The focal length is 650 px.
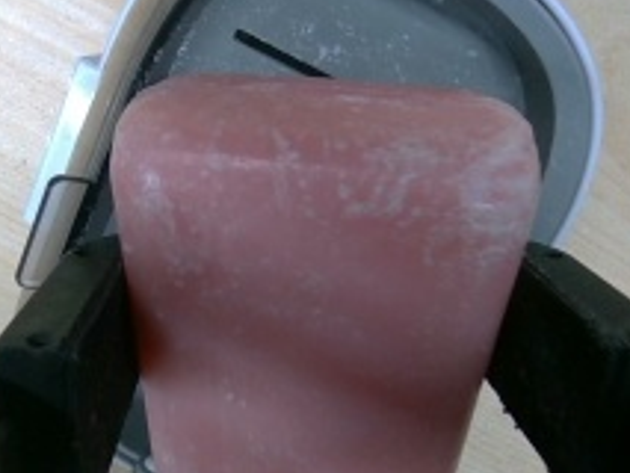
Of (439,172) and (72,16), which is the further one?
(72,16)

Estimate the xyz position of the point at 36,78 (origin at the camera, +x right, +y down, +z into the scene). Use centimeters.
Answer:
(-7.2, -4.1, 16.0)

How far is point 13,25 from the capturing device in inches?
6.12

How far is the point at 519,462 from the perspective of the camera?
0.196 meters

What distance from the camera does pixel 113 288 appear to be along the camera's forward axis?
8.2 centimetres

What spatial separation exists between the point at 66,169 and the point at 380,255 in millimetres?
112

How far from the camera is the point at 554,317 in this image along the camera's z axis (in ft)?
0.275

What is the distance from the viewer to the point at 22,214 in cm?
17.3

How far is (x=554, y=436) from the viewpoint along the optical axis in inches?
3.27

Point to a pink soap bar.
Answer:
(317,317)

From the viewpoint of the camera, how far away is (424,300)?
78 millimetres

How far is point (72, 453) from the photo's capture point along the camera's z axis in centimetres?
6.9

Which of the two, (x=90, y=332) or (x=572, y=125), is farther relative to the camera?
(x=572, y=125)

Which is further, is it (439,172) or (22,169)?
(22,169)

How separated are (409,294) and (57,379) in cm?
4.1

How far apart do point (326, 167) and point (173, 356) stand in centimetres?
3.4

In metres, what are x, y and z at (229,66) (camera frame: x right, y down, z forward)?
(-0.020, -0.039, 0.146)

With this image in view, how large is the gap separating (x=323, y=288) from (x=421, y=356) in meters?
0.015
